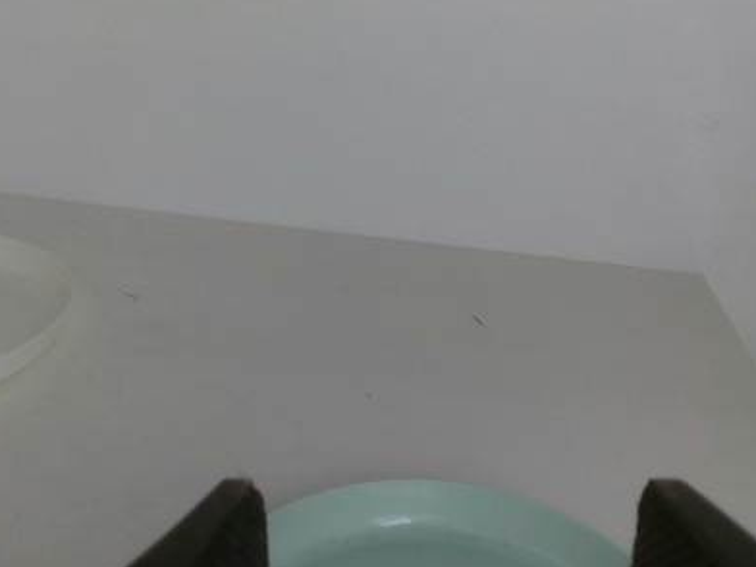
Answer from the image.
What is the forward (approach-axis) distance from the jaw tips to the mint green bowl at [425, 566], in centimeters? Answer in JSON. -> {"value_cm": 18.6}
